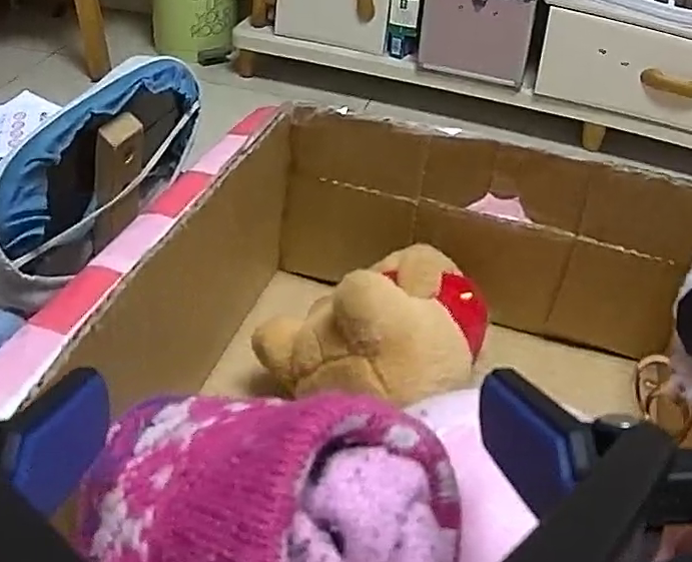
**Estimate the distance between the camera and the TV cabinet located at column 603, row 46. (in inches) Just the number.**
46.2

**How far back from the lens is the spot at pixel column 163, row 245 in inches? Just the number.**
9.1

**Depth estimate for the blue bag located at column 92, row 186, please. (in inches) Just the number.**
19.1

**How far away from the viewer does the cardboard box located at column 383, row 196 sit in inches? Just the number.**
12.6

**Estimate the distance between the camera and the brown plush bear located at column 383, row 327. (in inches) Just the number.**
9.6

